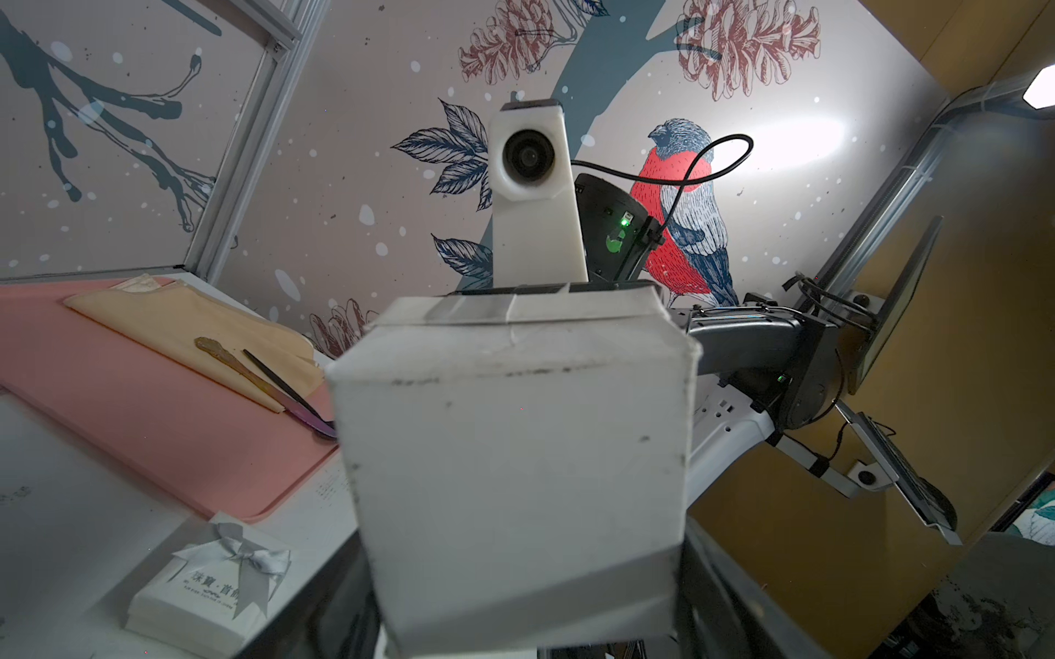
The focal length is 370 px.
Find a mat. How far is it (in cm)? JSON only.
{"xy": [170, 423], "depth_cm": 38.6}
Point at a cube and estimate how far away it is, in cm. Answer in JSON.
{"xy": [515, 457], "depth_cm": 7.2}
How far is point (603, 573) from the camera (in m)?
0.081
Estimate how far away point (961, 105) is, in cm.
61.6
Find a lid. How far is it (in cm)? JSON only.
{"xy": [216, 587], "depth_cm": 26.4}
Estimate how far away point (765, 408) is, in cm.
40.3
